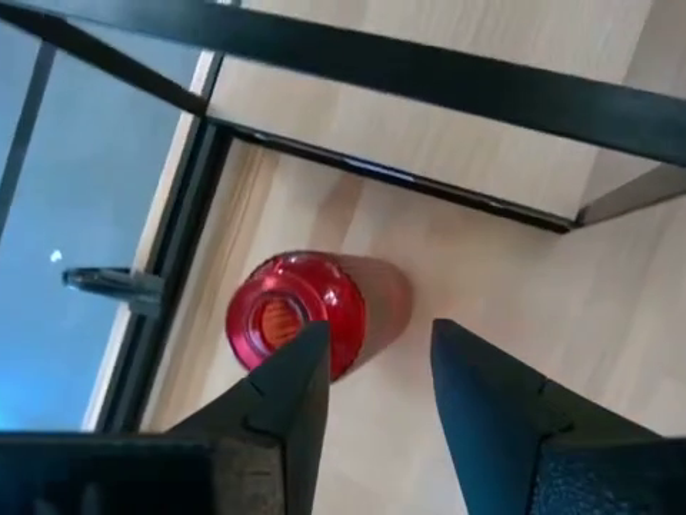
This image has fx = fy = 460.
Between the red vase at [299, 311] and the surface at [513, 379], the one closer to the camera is the surface at [513, 379].
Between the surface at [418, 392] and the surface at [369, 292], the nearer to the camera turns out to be the surface at [369, 292].
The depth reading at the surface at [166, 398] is 30.8 cm.
